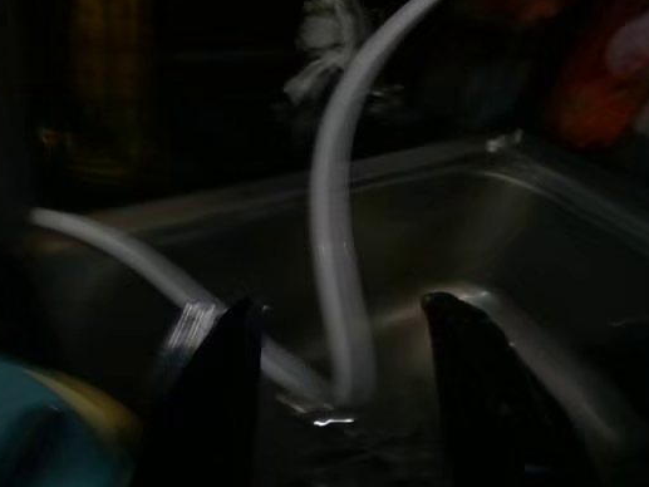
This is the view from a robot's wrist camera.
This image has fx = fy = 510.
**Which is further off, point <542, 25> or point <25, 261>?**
point <542, 25>

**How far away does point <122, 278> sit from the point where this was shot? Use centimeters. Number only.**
30.9

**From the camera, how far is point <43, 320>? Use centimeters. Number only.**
24.7

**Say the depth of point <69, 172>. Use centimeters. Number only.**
31.7

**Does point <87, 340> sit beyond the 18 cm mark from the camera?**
yes

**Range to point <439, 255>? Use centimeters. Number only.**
58.4

